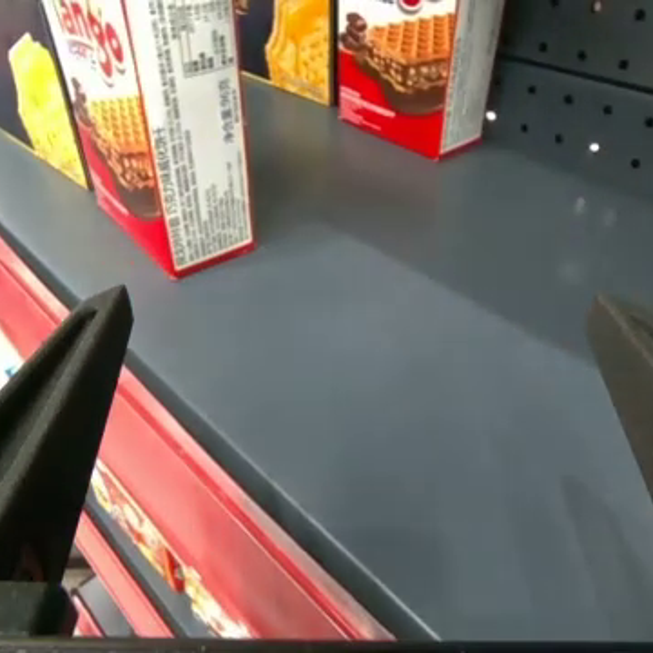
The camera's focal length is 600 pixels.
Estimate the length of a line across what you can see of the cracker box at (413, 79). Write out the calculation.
Real span ≈ 10.8 cm
Edge pixels: (338, 79), (488, 79)
Span in pixels = 488 - 338 = 150 px
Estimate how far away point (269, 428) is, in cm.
23.6
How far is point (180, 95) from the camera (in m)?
0.255
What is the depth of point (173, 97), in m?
0.254
